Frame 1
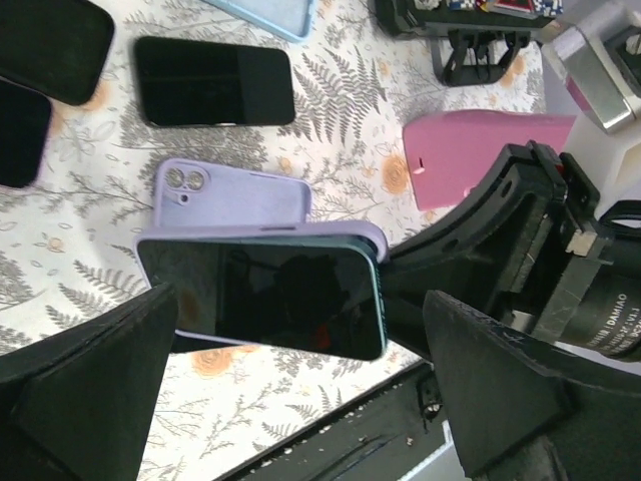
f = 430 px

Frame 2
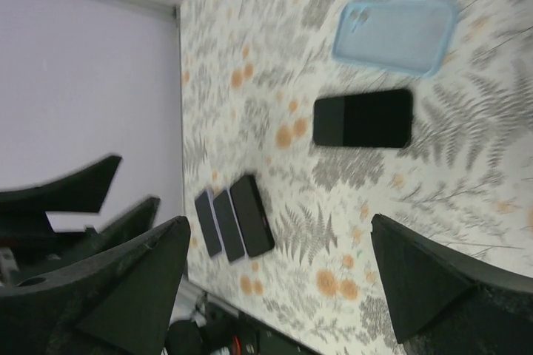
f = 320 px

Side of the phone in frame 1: left.
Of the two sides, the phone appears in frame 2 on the right.
